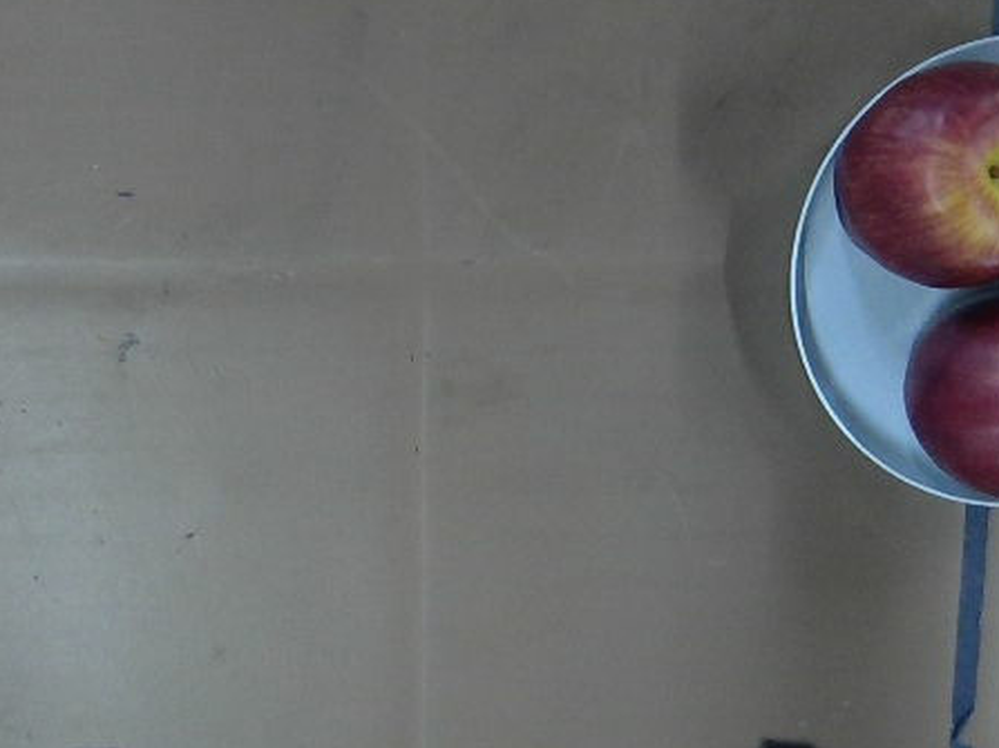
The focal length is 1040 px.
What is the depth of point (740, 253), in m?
0.421
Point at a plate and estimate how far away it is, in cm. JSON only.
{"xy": [859, 318], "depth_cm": 41.4}
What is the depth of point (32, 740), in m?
0.441
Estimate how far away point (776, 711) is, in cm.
44.4
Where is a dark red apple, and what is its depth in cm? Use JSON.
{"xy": [948, 173], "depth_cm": 35.0}
